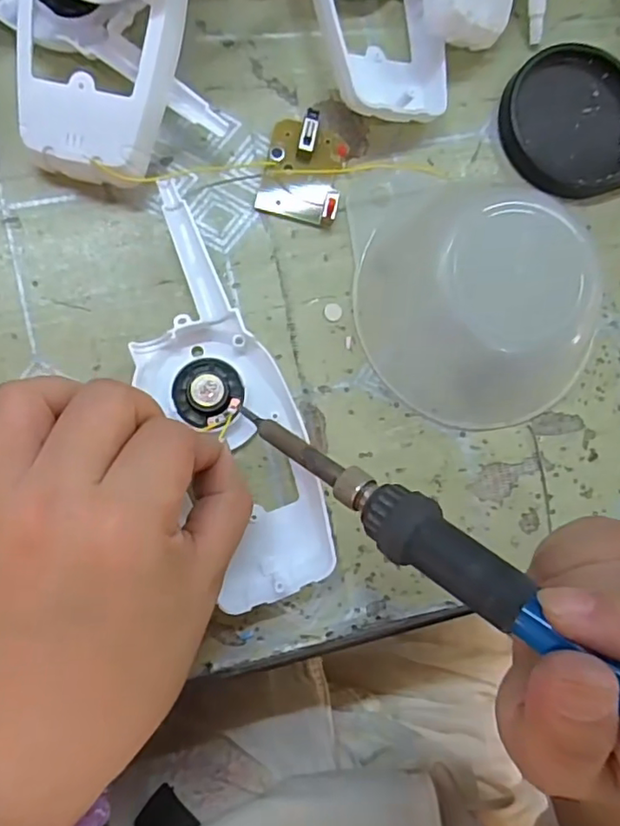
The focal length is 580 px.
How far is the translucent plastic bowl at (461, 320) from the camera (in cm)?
23.5
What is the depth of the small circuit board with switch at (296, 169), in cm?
24.7
